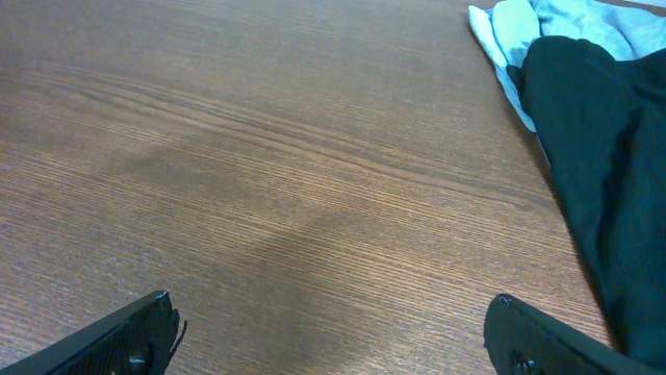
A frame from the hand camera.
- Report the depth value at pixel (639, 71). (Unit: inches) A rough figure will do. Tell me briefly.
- From the lens, pixel (639, 71) is about 12 in away.
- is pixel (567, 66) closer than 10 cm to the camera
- no
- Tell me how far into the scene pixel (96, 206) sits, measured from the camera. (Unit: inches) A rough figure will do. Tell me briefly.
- Relative to the camera, pixel (96, 206) sits at a depth of 9 in.
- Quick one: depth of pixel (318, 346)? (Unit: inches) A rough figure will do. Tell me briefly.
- The range from the camera to pixel (318, 346) is 7 in.
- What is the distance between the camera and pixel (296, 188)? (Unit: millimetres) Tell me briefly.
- The camera is separated from pixel (296, 188) by 246 mm.
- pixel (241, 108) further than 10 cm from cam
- yes
